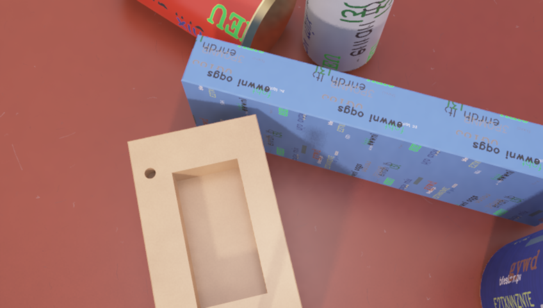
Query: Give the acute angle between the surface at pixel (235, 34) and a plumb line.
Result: 35°
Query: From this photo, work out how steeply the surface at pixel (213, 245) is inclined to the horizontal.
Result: 0°
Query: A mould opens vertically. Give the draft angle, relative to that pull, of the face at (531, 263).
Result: 0°
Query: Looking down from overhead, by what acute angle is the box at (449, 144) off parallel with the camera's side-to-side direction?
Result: 16°
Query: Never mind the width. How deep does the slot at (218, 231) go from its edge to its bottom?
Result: 0.02 metres
